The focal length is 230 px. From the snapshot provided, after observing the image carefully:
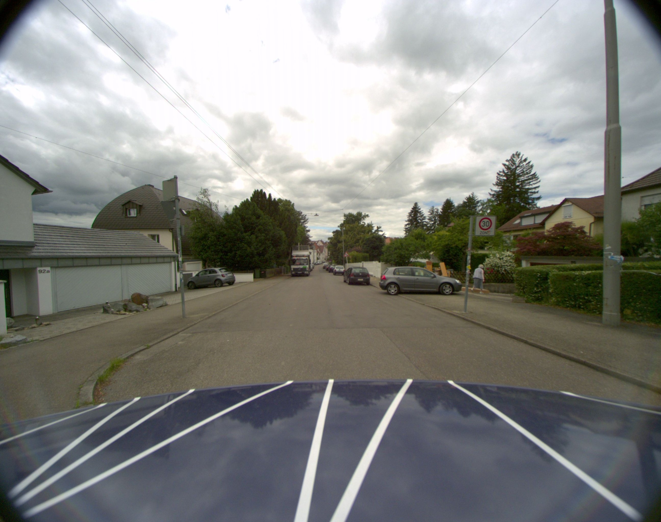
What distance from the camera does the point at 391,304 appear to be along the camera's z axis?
9510 mm

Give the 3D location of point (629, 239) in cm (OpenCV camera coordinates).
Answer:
(1776, -144, 1384)

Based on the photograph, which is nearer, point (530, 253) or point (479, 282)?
point (479, 282)

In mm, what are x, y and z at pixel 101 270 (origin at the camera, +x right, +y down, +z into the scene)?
(-12369, 387, 12461)

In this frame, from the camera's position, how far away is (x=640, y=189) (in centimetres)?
1952

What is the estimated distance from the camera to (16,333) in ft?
20.6

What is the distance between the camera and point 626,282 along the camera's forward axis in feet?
18.6

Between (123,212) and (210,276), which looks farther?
(123,212)

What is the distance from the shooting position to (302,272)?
98.2 ft

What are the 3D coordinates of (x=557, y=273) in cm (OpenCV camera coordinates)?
(812, 36, 835)

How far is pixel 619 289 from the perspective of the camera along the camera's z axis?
5.79 meters

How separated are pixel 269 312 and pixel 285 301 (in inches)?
102

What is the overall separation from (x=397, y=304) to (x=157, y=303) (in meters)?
9.26

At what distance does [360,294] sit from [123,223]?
27.1m

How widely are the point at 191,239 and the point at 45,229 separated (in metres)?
11.4

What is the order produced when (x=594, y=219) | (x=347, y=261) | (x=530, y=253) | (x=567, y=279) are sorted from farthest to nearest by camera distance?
(x=347, y=261), (x=594, y=219), (x=530, y=253), (x=567, y=279)

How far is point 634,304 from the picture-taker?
5585 millimetres

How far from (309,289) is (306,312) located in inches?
271

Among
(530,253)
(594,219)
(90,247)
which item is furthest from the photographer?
(594,219)

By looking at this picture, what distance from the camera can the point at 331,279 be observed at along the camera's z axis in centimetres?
2379

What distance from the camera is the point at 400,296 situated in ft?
38.7

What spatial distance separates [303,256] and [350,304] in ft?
79.6
